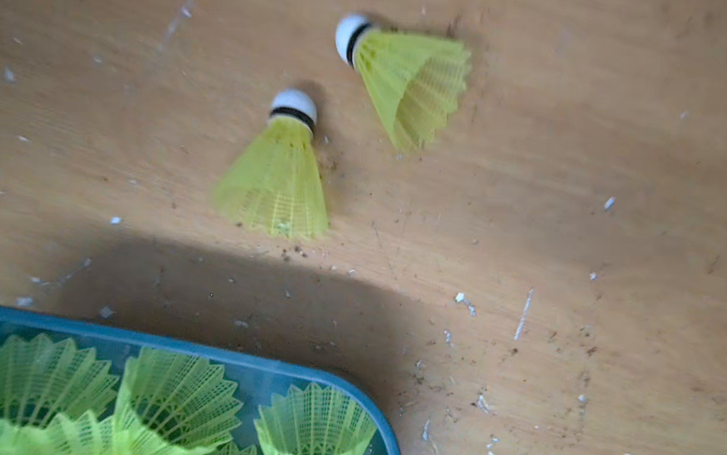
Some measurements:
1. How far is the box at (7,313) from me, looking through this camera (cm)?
21.1 centimeters
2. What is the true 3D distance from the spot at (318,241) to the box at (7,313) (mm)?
151 millimeters
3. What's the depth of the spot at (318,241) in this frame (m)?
0.265 meters
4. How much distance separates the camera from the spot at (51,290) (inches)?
10.8 inches
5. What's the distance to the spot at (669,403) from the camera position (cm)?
23.2 centimeters
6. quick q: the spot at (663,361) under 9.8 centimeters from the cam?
no
